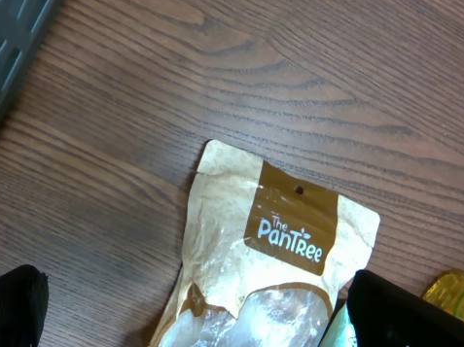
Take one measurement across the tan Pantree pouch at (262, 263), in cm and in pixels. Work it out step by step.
Physical size ≈ 12.3 cm
Edge pixels: (183, 243), (343, 284)
Apparent size = sqrt((343 - 183)^2 + (284 - 243)^2) = 165 px
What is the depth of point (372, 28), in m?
0.24
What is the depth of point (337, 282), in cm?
23.1
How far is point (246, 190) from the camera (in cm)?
21.7
